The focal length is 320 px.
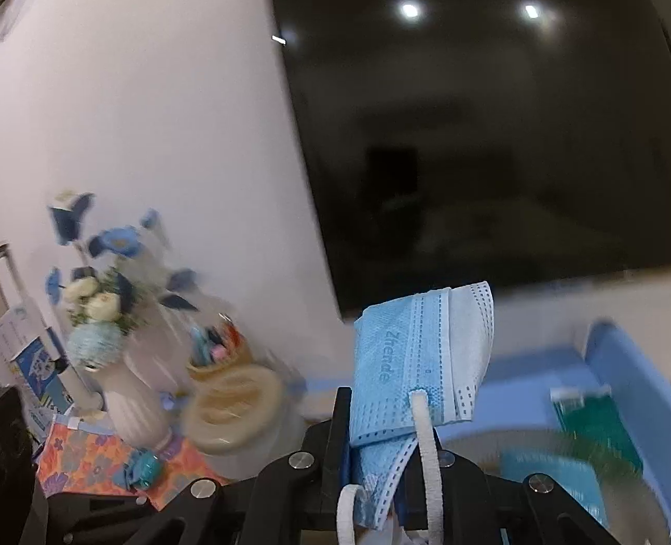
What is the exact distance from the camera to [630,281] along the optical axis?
343mm

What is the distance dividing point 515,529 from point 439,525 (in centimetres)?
2.0

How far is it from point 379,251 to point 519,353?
309 millimetres

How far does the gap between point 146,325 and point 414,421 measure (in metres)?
0.57

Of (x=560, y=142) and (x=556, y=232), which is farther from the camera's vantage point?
(x=556, y=232)

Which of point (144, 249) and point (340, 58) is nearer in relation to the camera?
point (340, 58)

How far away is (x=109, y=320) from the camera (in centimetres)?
35.7

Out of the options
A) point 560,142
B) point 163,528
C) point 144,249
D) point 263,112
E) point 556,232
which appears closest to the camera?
point 163,528

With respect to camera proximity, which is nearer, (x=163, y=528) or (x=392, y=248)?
(x=163, y=528)

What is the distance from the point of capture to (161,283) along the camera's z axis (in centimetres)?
44.3

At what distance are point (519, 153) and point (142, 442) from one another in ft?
1.99

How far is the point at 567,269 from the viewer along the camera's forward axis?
265mm

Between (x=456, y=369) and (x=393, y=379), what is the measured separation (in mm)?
20

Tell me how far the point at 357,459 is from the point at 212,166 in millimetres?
409

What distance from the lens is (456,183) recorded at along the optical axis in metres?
0.26

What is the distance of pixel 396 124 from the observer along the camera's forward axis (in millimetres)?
253

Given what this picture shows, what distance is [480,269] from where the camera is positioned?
283 millimetres

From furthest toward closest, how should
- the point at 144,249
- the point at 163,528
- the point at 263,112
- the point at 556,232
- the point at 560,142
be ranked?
1. the point at 144,249
2. the point at 263,112
3. the point at 556,232
4. the point at 560,142
5. the point at 163,528

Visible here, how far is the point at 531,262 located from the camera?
0.27 metres

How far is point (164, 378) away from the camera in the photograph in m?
0.55

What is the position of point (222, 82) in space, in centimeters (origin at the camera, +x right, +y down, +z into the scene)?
(-15.2, -25.4, 35.0)

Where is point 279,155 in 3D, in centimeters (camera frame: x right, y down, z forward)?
(-7.1, -14.8, 37.9)

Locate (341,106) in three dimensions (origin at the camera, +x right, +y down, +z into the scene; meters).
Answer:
(0.003, -0.147, 0.255)
